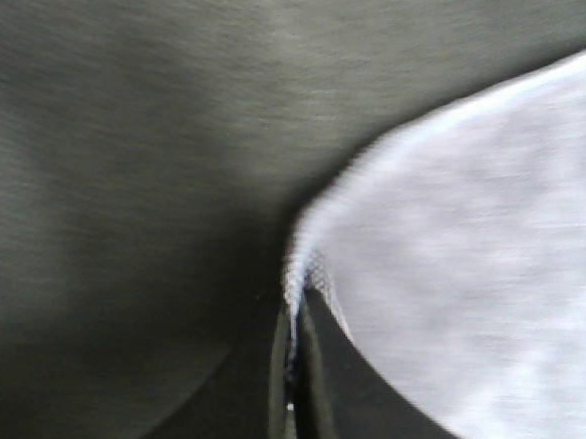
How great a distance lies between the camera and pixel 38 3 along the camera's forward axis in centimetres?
11.3

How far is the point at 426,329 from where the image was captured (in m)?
0.14

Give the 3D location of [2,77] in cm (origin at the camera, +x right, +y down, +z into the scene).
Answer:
(-6.6, -3.2, 11.2)

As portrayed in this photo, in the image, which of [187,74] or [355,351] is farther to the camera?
[187,74]

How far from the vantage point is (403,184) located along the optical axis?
13.8cm

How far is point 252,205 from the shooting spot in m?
0.13

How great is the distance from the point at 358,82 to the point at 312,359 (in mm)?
82

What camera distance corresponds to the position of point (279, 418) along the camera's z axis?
2.79 inches

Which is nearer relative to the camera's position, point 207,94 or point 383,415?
point 383,415

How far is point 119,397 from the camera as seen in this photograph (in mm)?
121

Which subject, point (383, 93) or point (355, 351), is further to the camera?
point (383, 93)

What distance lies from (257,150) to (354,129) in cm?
2.9

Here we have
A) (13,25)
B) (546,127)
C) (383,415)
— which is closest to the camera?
(383,415)

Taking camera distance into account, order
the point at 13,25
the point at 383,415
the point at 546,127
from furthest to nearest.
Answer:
the point at 546,127 → the point at 13,25 → the point at 383,415

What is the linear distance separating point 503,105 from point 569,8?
42mm

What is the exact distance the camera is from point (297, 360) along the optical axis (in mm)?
102

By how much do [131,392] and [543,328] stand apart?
11.9cm

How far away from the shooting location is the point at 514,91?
5.93 inches

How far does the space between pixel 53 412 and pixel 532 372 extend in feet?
0.43

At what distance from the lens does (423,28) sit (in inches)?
5.64

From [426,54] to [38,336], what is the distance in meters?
0.13

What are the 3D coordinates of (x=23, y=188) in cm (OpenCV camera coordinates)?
(-6.2, -0.7, 11.4)

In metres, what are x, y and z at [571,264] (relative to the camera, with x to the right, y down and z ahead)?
(0.087, 0.014, 0.157)
